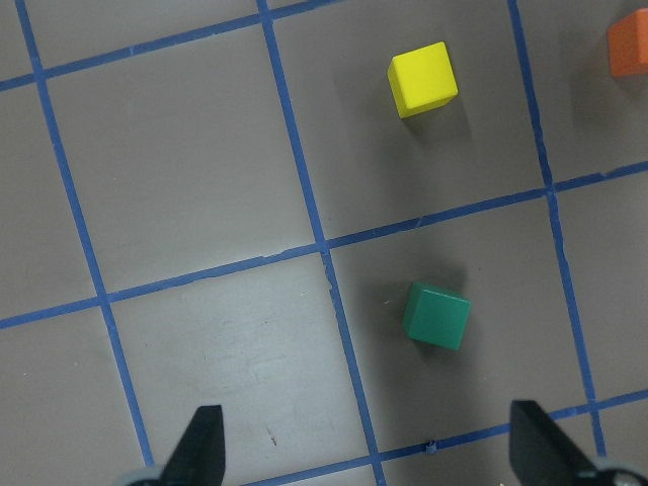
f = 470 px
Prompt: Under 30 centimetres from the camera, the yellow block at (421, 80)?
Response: No.

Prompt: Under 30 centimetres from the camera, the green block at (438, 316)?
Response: No.

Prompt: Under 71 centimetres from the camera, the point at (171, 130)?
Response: Yes.

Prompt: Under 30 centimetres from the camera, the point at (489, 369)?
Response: No.

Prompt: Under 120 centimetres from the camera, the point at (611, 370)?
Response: Yes.

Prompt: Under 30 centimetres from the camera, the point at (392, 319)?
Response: No.

